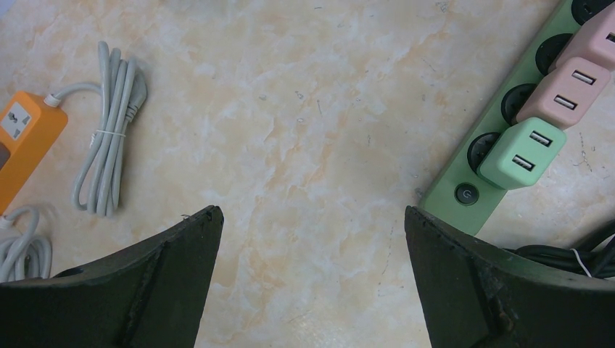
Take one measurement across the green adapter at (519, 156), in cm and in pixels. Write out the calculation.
Actual span ≈ 4.9 cm
Edge pixels: (498, 187), (545, 122)
Span in pixels = √((545 - 498)² + (187 - 122)²) = 80 px
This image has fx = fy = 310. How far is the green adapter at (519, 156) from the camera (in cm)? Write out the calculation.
Distance from the camera = focal length · actual span / span in pixels = 310 · 4.9 / 80 = 19.0 cm
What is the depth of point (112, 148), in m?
0.32
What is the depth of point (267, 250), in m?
0.30
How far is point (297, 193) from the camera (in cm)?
29.9
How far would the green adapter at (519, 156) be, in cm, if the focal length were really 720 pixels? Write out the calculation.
Distance from the camera = focal length · actual span / span in pixels = 720 · 4.9 / 80 = 44.1 cm
